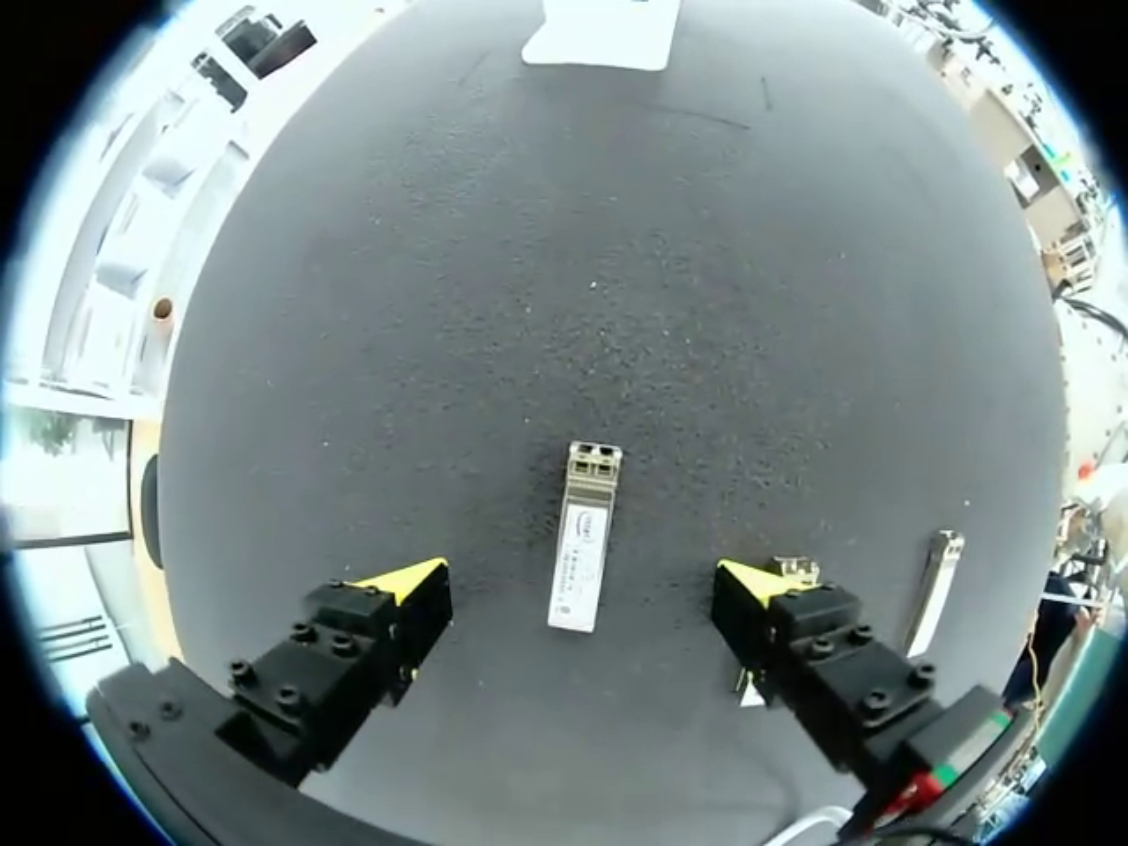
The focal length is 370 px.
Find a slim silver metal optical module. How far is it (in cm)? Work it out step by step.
Position in the image: (593, 462)
Edges: (560, 533), (607, 539)
Size in the image = sqrt((607 - 560)^2 + (539 - 533)^2) = 47 px
Physical size ≈ 1.3 cm
Depth = focal length * physical size / size in the image = 370 * 1.3 / 47 = 10.2 cm
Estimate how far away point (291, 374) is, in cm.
11.9
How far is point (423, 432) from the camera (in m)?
0.112
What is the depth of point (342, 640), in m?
0.056
